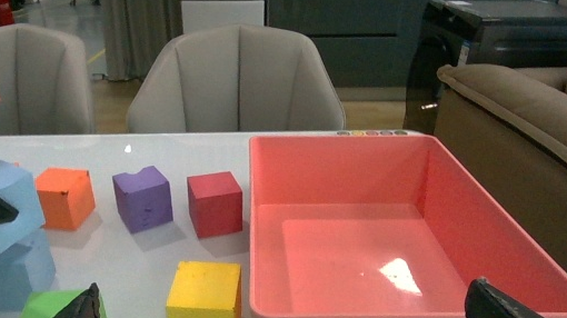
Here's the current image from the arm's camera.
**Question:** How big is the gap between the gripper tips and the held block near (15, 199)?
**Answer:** 14.8 in

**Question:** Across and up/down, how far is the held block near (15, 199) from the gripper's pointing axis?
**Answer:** 8.2 in left, then 5.5 in down

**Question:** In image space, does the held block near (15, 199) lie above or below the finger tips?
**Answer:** above

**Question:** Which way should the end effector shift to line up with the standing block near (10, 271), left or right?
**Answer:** left

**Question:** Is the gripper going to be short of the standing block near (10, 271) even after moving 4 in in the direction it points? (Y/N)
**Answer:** Y

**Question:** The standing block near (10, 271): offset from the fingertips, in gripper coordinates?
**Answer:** 8.8 in left, then 8.4 in down, then 10.3 in forward

